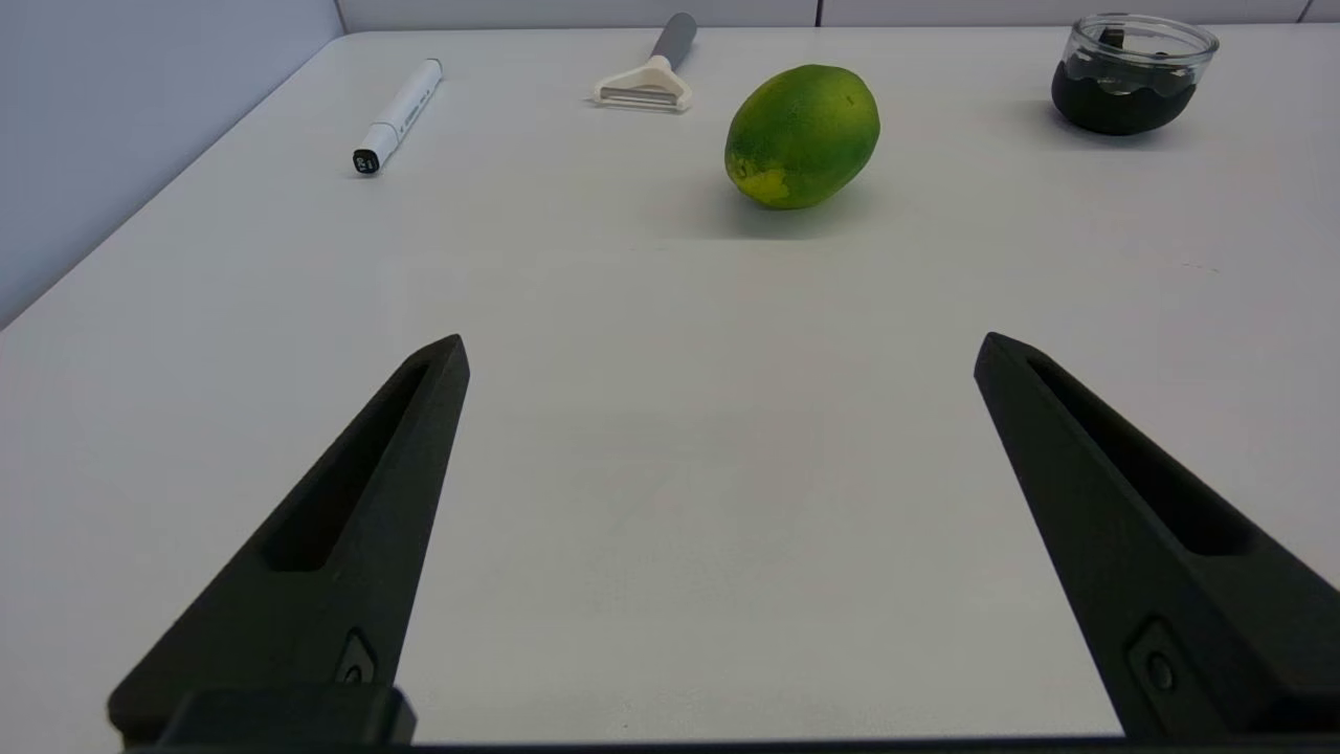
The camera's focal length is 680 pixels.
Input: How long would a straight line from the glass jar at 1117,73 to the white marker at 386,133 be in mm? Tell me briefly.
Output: 426 mm
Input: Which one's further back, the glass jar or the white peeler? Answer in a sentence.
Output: I think the white peeler.
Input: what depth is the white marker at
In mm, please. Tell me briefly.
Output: 401 mm from the camera.
